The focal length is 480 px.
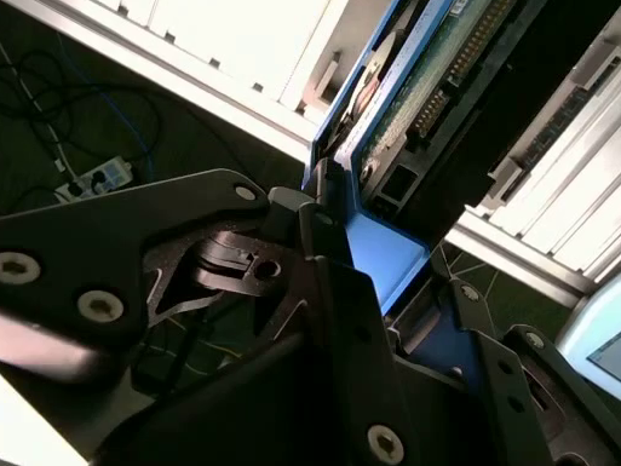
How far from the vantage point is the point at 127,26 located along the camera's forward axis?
0.391 meters

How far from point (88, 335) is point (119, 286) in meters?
0.010

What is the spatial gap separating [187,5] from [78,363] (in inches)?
14.90

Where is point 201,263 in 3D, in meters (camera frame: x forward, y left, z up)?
(0.108, 0.024, -0.007)

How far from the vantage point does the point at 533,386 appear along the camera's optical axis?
11.0 centimetres

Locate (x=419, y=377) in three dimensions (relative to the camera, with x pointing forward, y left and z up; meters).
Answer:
(0.090, -0.021, -0.027)

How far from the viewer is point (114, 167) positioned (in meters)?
1.340

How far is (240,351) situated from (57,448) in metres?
1.604

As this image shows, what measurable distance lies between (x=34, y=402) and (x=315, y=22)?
0.370m

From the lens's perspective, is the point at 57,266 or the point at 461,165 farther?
the point at 461,165

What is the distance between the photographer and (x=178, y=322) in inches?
62.23

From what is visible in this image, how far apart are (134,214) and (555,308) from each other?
64.65 inches

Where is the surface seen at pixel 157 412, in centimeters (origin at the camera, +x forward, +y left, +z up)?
(6.3, 2.0, -2.4)

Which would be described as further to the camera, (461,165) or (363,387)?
(461,165)

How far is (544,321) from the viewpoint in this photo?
152.4 centimetres

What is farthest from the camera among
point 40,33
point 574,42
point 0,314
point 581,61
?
point 40,33

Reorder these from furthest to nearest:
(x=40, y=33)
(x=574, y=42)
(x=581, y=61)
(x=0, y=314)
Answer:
(x=40, y=33), (x=581, y=61), (x=574, y=42), (x=0, y=314)

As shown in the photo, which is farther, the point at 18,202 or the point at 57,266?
the point at 18,202

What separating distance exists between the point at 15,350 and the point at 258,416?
3.4cm

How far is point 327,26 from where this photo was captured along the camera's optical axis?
38.1 centimetres

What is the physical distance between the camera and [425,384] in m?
0.088

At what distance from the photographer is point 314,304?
0.089 metres

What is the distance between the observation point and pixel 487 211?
0.444 m
